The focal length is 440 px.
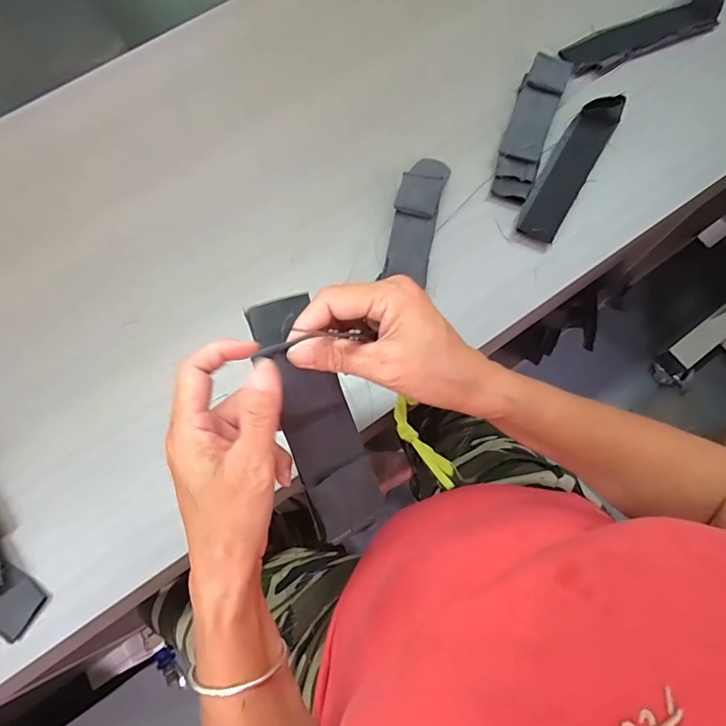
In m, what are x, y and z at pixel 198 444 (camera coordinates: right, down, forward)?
(-0.088, 0.043, 0.234)

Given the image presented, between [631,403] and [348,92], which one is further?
[631,403]

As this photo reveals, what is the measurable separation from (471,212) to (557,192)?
0.092 meters

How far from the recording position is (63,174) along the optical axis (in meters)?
0.556

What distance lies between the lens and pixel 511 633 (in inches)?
8.79

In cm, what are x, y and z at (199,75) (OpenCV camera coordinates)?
(-21.1, -37.3, 57.1)

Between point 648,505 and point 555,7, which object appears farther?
point 555,7

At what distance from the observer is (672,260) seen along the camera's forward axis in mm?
1150

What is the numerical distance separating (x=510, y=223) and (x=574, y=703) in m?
0.429

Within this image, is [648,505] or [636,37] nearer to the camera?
[648,505]

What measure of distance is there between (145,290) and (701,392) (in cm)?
129.3

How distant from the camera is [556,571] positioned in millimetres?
243

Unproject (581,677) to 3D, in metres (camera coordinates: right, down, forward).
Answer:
(0.096, 0.138, 0.192)

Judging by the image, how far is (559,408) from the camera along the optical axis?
27.4 centimetres

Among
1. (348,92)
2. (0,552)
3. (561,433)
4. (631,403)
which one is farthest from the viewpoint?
(631,403)

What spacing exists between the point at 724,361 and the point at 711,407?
14.8 centimetres

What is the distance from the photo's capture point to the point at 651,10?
0.550m

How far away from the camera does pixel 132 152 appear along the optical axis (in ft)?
1.870

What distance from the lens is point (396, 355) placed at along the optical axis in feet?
0.796

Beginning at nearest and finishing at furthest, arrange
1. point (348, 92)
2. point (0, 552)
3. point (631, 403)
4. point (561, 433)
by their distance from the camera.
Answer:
point (561, 433) < point (0, 552) < point (348, 92) < point (631, 403)

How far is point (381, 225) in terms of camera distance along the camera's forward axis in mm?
492

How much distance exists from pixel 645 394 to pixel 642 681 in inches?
45.84

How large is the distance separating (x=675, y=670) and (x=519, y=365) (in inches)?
32.48
